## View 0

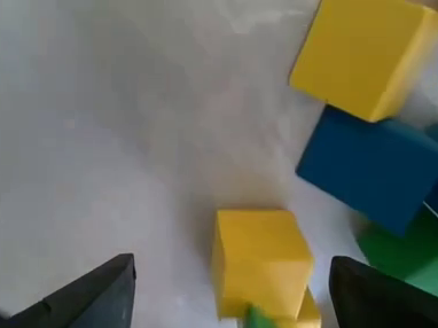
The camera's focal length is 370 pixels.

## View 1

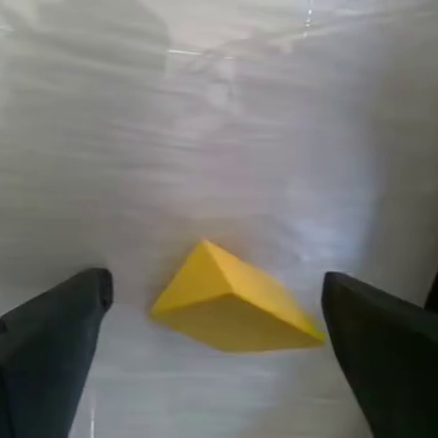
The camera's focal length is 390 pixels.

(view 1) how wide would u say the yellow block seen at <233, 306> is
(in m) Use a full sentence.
A grasp on the yellow block seen at <233, 306> requires a jaw opening of about 0.025 metres.
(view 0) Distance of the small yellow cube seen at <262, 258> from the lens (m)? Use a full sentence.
The range from the camera to the small yellow cube seen at <262, 258> is 0.122 metres.
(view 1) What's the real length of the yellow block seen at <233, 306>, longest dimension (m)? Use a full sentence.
The longest measurement of the yellow block seen at <233, 306> is around 0.040 metres.
